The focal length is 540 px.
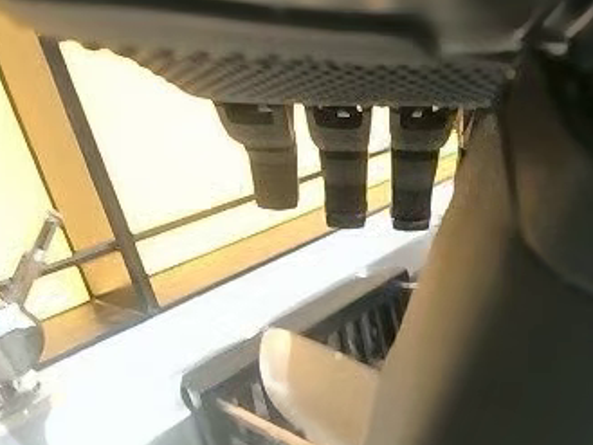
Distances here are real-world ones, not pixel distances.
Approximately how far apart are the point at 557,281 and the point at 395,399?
0.106 feet

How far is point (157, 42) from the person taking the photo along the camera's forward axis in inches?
2.66

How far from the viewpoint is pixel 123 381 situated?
1.291ft

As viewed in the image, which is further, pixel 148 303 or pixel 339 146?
pixel 148 303

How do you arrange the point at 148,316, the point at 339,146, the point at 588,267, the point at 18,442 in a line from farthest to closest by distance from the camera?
1. the point at 148,316
2. the point at 18,442
3. the point at 339,146
4. the point at 588,267

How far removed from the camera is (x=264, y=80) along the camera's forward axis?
80mm

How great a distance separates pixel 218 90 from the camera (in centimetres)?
8.5

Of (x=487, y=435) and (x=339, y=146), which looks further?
(x=339, y=146)

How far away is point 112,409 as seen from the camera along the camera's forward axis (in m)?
0.38

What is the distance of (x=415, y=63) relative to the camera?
6.5 centimetres

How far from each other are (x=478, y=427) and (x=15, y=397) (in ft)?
1.20

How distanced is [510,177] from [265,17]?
0.101 feet

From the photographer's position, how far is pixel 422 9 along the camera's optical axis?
5.4 centimetres

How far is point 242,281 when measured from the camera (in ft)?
1.70

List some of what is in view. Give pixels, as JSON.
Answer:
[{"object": "upright plate", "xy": [321, 382]}]

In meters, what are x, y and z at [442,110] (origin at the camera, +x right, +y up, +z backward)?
(0.034, 0.026, -0.126)

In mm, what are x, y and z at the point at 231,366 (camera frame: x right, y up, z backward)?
(-45, -106, -409)

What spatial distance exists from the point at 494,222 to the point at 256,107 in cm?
6.5
